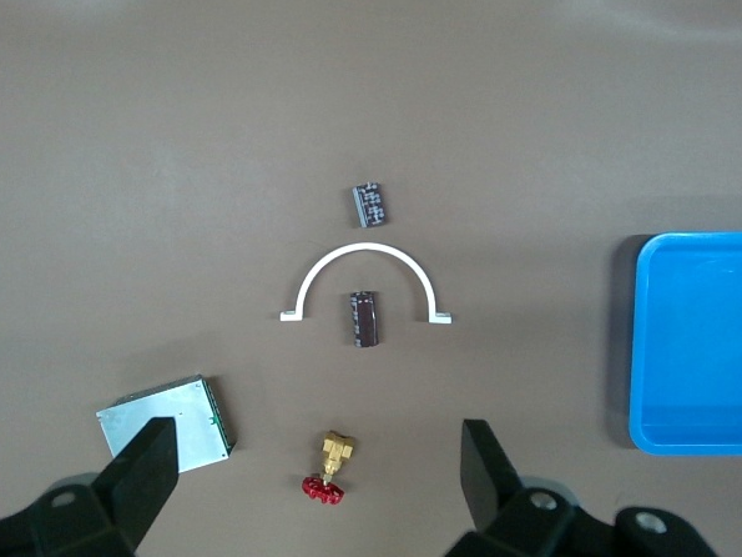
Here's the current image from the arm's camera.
Input: In a top-to-bottom list of what's in the photo, would the brass fitting be placed ahead of the white clamp? Format: JSON
Output: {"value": "no"}
Input: In the unaltered camera image, is the white clamp to the left or right of the gripper? Format: JSON
Output: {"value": "left"}
Input: If the gripper swept sideways toward the white clamp, which of its sides, left or right, would the gripper reach first, as seen from the camera? Format: JSON
Output: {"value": "right"}
